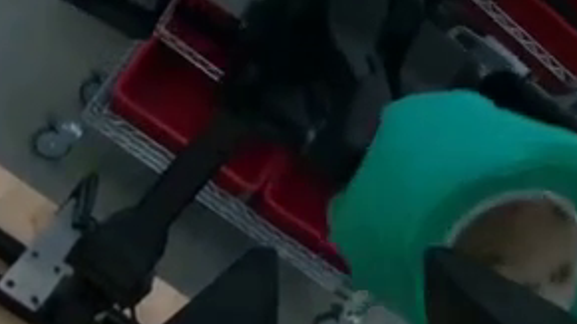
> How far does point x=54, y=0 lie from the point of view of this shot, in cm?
283.3 cm
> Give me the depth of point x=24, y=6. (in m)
2.635 m
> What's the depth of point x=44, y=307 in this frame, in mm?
687 mm
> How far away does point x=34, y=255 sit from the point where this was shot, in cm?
72.7 cm
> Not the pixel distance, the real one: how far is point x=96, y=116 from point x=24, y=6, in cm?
90.0 cm
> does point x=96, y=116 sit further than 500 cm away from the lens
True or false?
false
